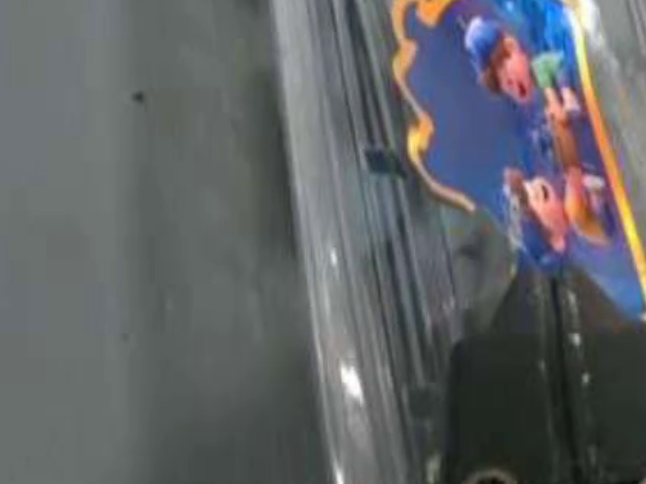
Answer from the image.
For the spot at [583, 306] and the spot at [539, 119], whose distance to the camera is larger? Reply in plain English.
Between the spot at [539, 119] and the spot at [583, 306], the one that lies farther from the camera is the spot at [539, 119].

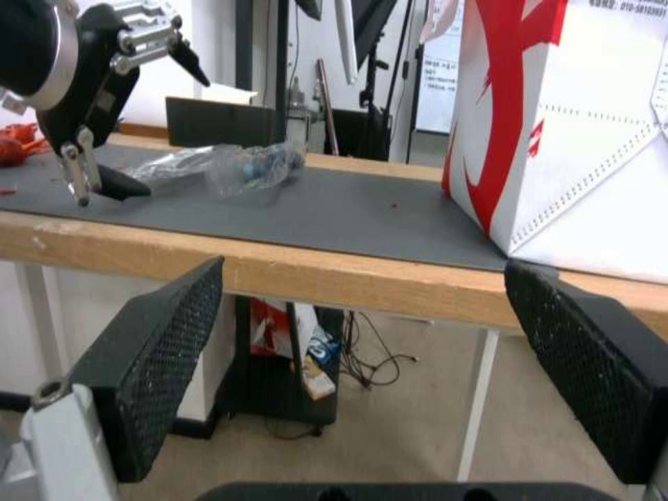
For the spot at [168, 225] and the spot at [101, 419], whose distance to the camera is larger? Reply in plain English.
Between the spot at [101, 419] and the spot at [168, 225], the one that lies farther from the camera is the spot at [168, 225].

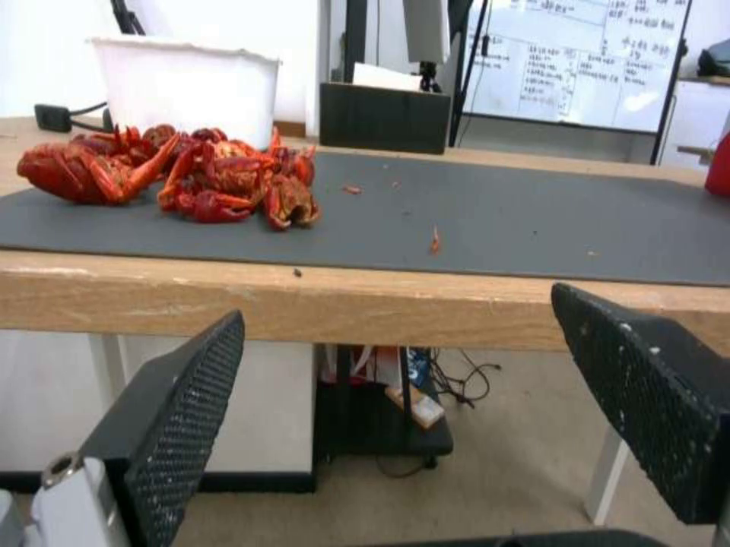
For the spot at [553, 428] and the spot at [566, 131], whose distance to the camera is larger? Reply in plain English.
Between the spot at [566, 131] and the spot at [553, 428], the one that lies farther from the camera is the spot at [566, 131].

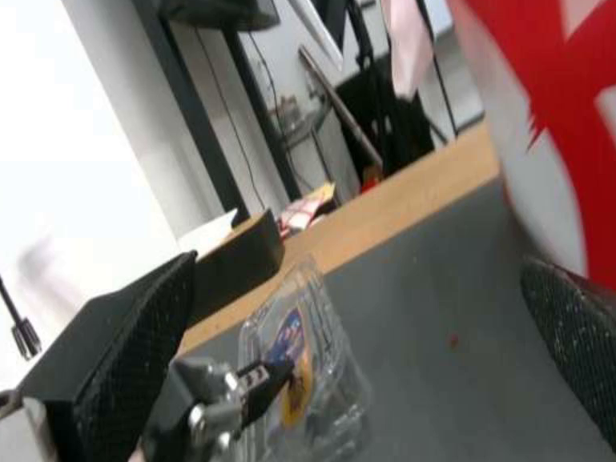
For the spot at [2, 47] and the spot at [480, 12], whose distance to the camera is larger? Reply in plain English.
Between the spot at [480, 12] and the spot at [2, 47], the one that lies farther from the camera is the spot at [2, 47].

